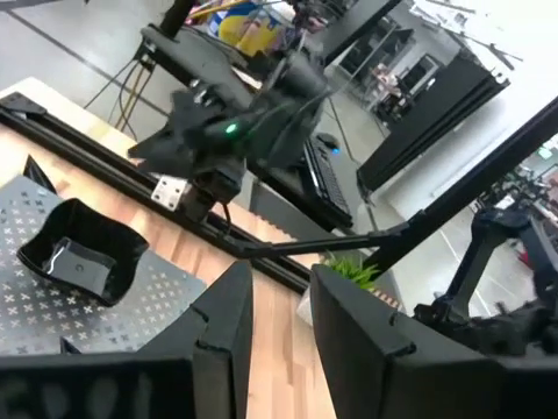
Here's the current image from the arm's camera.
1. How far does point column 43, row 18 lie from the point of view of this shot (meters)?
2.647
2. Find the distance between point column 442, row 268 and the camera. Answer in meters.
3.930
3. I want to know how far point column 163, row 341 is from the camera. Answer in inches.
2.4
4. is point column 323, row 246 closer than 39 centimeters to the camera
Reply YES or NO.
NO
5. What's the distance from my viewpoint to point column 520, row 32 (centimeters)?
372.7
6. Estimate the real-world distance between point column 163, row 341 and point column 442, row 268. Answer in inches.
167.4
